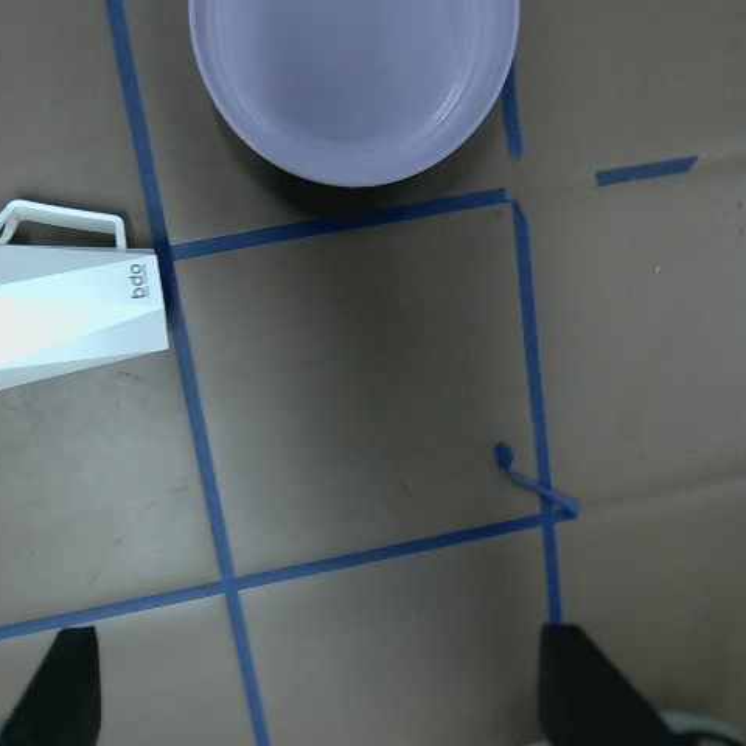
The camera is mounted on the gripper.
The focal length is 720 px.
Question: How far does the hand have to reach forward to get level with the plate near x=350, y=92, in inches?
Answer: Roughly 12.5 in ahead of the tips.

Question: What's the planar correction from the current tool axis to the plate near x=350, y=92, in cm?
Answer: It's 4.0 cm to the right and 20.4 cm up.

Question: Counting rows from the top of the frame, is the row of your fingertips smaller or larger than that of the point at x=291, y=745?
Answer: The row number is smaller for the fingertips.

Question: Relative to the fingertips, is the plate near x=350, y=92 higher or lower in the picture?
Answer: In the picture, the plate near x=350, y=92 appears higher than the fingertips.

